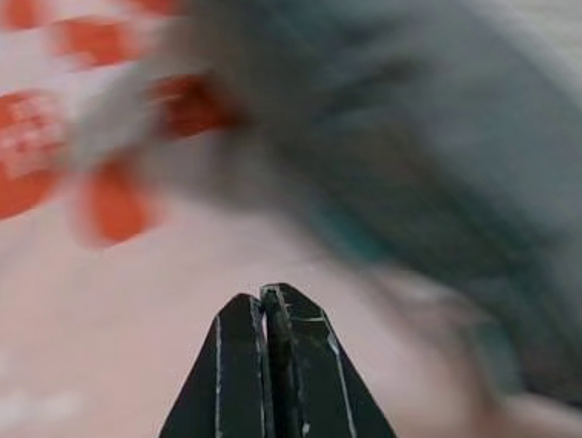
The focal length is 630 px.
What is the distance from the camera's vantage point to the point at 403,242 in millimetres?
303

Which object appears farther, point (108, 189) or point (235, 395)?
point (108, 189)

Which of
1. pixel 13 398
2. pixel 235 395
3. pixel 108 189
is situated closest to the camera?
pixel 235 395

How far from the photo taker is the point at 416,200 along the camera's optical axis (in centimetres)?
28.2

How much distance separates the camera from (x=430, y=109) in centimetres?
25.9

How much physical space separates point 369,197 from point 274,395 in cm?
21.7

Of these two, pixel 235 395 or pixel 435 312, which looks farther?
pixel 435 312

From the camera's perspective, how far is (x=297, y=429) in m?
0.07

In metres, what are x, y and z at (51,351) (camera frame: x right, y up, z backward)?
(-0.104, -0.058, -0.260)

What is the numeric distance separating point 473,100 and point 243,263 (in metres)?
0.12

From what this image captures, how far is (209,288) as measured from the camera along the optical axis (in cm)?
29.2

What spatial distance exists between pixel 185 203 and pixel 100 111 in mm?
82

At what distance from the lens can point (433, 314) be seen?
1.033 feet

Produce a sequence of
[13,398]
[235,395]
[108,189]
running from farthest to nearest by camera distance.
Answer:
[108,189], [13,398], [235,395]

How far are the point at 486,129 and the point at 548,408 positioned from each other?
0.476ft

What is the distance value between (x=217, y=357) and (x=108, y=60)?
332mm

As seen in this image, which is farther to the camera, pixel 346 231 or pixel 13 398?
pixel 346 231

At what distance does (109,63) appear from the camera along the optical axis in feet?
1.24

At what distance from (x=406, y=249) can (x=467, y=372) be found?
0.229 ft

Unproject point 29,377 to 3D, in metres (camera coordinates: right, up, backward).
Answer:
(-0.111, -0.068, -0.253)

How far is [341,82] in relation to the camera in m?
0.25

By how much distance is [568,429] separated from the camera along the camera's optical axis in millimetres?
318

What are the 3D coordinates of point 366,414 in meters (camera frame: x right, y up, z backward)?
(0.009, -0.024, -0.076)
